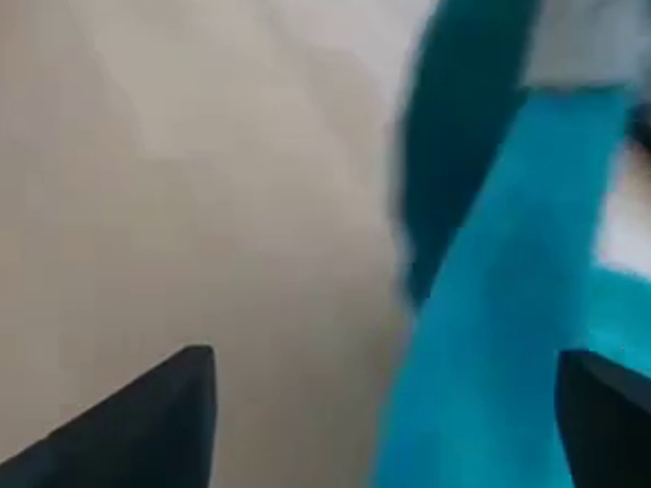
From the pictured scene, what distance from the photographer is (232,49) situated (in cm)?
35.1

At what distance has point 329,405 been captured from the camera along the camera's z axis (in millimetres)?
230

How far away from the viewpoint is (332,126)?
0.344 metres

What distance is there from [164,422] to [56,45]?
24.5cm

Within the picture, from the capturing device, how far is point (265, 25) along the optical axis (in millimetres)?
382

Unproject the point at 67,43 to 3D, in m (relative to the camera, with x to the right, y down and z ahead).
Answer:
(-0.107, -0.083, 0.295)

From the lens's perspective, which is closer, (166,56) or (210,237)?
(210,237)

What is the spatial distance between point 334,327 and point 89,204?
0.312 feet

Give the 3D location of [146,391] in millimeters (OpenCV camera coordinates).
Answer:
(-22, 18, 87)

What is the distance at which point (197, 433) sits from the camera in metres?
0.101

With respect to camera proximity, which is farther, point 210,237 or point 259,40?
point 259,40

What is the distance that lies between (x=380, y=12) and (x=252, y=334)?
299 millimetres

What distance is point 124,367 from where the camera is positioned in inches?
8.03

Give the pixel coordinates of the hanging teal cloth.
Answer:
(506,272)

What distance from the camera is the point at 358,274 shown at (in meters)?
0.280

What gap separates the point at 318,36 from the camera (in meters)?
0.403

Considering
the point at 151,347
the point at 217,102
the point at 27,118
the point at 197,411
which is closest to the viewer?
the point at 197,411
